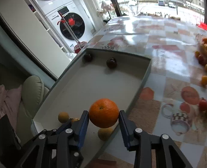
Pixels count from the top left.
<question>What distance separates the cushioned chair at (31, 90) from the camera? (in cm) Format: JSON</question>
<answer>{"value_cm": 52.0}</answer>
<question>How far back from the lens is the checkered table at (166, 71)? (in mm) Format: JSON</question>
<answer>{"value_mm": 179}</answer>
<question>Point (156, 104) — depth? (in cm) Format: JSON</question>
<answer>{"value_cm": 15.0}</answer>
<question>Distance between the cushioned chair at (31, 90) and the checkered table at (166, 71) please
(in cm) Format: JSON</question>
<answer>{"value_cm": 74.6}</answer>
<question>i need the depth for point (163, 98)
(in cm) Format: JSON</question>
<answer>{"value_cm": 15.1}</answer>
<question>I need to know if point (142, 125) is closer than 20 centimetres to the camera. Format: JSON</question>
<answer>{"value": true}</answer>
